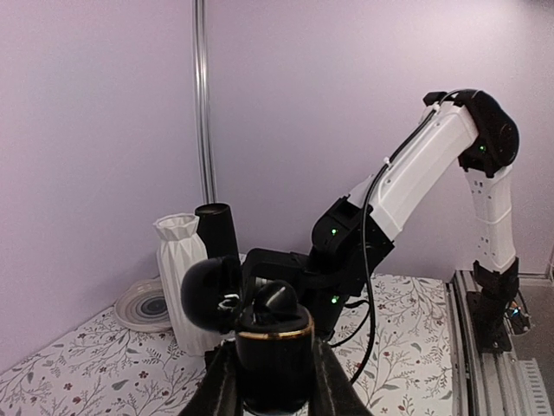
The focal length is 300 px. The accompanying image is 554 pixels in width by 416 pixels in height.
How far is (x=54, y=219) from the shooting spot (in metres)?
0.471

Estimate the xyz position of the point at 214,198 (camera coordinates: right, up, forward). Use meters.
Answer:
(-0.191, 0.017, 0.923)

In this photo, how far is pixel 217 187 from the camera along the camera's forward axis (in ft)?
2.988

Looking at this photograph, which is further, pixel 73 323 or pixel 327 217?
pixel 73 323

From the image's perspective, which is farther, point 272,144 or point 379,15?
point 272,144

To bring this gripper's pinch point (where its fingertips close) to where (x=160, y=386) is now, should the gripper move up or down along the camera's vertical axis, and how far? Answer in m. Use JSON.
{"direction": "down", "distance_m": 0.236}

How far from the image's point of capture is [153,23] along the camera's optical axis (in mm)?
632

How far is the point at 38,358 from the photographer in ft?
1.282

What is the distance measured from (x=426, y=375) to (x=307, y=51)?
74.3cm

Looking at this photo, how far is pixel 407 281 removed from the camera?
0.651 metres

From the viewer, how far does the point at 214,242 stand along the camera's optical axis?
1.837ft

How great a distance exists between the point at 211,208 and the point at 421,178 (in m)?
0.405

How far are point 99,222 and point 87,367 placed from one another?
1.013 ft

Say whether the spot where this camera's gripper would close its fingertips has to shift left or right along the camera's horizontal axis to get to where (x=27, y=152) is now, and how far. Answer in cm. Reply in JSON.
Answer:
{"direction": "left", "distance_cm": 45.5}

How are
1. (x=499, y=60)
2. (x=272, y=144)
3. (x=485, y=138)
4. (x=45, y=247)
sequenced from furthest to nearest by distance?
(x=272, y=144), (x=499, y=60), (x=45, y=247), (x=485, y=138)

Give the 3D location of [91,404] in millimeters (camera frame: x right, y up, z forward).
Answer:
(-283, -309, 322)

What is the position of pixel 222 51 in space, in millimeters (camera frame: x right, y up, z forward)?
(-154, 447, 780)

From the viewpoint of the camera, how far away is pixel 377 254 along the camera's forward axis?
0.294 meters

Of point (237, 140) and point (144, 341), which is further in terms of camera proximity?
point (237, 140)

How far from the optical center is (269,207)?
850 millimetres

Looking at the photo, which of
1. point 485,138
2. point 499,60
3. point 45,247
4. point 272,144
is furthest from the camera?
point 272,144

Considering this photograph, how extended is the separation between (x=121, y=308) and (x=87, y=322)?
0.089 meters

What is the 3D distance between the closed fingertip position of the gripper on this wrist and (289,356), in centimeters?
2.9

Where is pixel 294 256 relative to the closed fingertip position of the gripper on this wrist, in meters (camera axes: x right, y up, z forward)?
(0.022, -0.007, 0.231)

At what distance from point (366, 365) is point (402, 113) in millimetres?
542

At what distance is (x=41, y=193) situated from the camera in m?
0.441

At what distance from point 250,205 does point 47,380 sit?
2.277 feet
